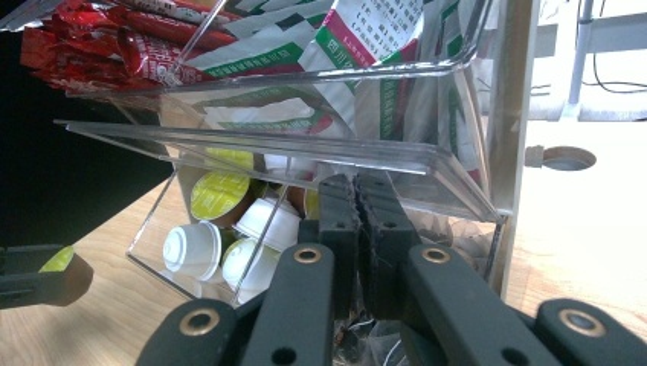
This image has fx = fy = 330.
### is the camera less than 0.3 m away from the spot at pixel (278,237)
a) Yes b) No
a

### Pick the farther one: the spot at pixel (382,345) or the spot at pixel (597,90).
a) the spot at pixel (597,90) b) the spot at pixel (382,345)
a

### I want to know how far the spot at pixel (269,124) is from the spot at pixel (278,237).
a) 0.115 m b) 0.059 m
a

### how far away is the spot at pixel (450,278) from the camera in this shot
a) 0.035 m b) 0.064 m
b

